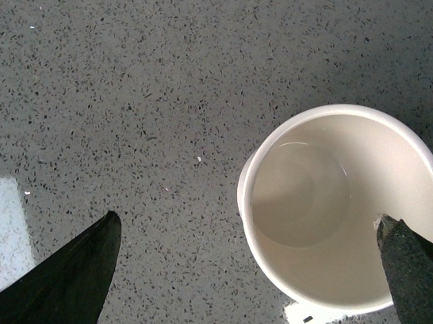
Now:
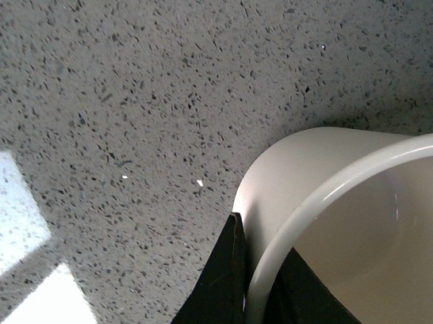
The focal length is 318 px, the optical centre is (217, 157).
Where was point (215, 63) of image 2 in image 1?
[219, 83]
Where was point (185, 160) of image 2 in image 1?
[191, 142]
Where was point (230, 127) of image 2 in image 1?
[224, 125]
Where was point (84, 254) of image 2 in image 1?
[112, 197]
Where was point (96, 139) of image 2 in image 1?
[136, 120]
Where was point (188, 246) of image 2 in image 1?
[184, 202]
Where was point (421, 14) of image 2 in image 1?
[352, 71]
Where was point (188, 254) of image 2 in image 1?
[183, 209]
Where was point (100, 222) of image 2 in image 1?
[127, 176]
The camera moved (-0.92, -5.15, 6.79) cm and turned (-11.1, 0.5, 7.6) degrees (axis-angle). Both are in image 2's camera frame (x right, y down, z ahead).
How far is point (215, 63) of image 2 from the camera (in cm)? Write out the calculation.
In image 1: (219, 83)
Lens distortion: small
With the camera's turn undone = (219, 83) rotated by (11.1, -0.5, -7.6) degrees = (202, 15)
Shift in y = 15 - 63 = -48 px
Pixels from centre = 15 - 157 = -142 px
Depth = (focal length * move down - pixels from centre * move ahead) / shift = (318 * (-5.15) - (-142) * 6.79) / (-48) = (-1637.7 - (-964.18)) / (-48) = -673.52 / (-48) = 14.0 cm
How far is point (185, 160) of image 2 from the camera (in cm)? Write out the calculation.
In image 1: (191, 142)
Lens distortion: small
With the camera's turn undone = (191, 142) rotated by (11.1, -0.5, -7.6) degrees = (181, 83)
Shift in y = 83 - 160 = -77 px
Pixels from centre = 83 - 157 = -74 px
Depth = (focal length * move down - pixels from centre * move ahead) / shift = (318 * (-5.15) - (-74) * 6.79) / (-77) = (-1637.7 - (-502.46)) / (-77) = -1135.24 / (-77) = 14.7 cm
